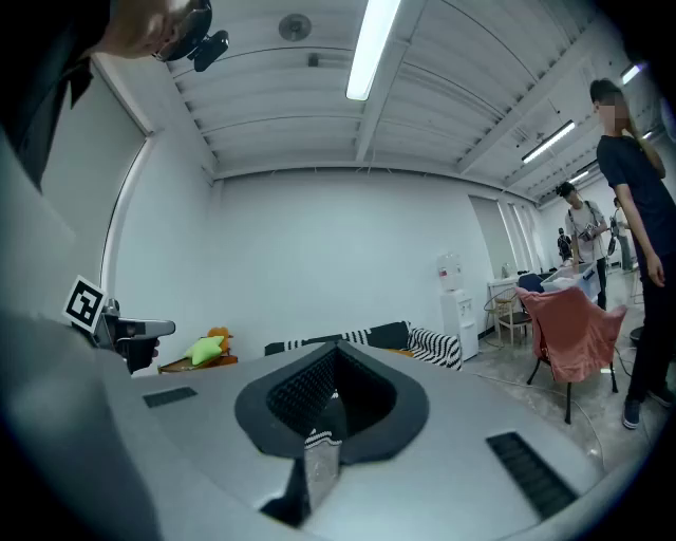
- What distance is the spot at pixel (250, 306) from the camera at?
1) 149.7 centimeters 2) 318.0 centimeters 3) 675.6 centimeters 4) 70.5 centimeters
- 1) 149.7 centimeters
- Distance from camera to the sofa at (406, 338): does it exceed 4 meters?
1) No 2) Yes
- 1) No
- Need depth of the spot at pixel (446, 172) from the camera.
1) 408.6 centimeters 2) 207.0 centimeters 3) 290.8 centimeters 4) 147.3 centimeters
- 2) 207.0 centimeters
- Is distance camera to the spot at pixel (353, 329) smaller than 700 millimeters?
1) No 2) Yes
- 1) No
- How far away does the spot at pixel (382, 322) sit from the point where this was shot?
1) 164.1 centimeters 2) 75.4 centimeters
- 1) 164.1 centimeters
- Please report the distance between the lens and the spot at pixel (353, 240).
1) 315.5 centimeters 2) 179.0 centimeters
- 2) 179.0 centimeters
